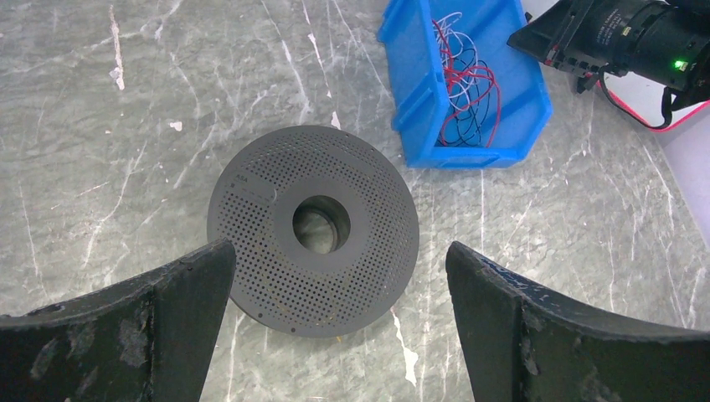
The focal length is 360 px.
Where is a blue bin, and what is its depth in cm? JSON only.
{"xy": [491, 18], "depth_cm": 48.2}
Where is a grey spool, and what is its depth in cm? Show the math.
Location: (316, 293)
Edges: (276, 131), (353, 330)
Apparent span = √((353 - 276)² + (330 - 131)²) = 213 px
Actual span ≈ 19.6 cm
Distance = focal length · actual span / apparent span = 360 · 19.6 / 213 = 33.1 cm
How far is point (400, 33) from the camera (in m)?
0.454
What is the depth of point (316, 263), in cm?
32.3
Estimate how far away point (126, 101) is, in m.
0.372
